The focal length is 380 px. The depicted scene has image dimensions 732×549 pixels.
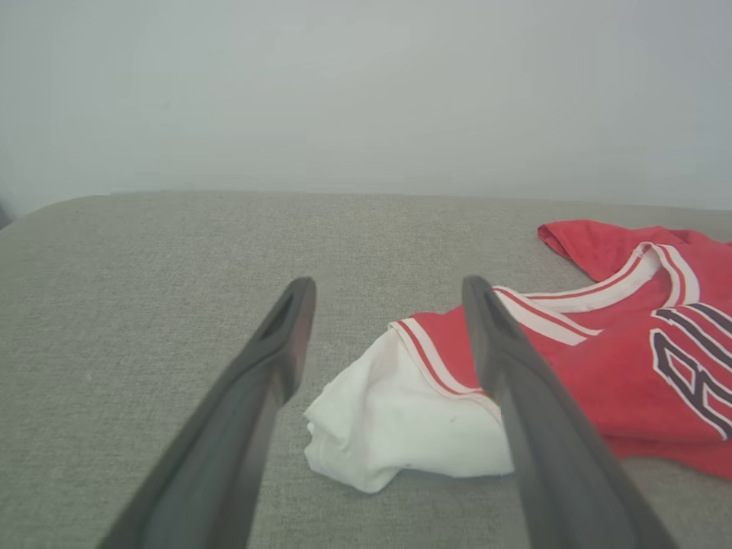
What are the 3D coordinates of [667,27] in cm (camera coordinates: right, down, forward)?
(42.8, -35.3, 46.7)

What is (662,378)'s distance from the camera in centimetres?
16.2

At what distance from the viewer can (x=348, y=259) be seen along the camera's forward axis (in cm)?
30.9

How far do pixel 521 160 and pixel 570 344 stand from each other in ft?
1.481

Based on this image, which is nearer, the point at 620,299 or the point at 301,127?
the point at 620,299

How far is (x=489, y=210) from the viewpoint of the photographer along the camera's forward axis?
0.404 m

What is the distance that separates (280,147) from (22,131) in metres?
0.376

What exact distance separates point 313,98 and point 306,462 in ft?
1.614

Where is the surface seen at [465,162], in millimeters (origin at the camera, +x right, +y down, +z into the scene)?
(161, -182, 590)

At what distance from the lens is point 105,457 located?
0.186 m

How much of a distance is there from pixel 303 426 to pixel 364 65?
0.482 meters

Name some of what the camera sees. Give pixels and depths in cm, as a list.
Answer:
- sleeve [403,412]: 17.1 cm

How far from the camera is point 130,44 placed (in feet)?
1.624

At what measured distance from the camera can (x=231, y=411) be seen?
0.069m

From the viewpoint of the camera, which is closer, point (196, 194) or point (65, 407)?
point (65, 407)

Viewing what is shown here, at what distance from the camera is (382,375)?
0.191 meters

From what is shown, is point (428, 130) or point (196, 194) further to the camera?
point (428, 130)

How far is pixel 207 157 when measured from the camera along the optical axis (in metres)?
0.588
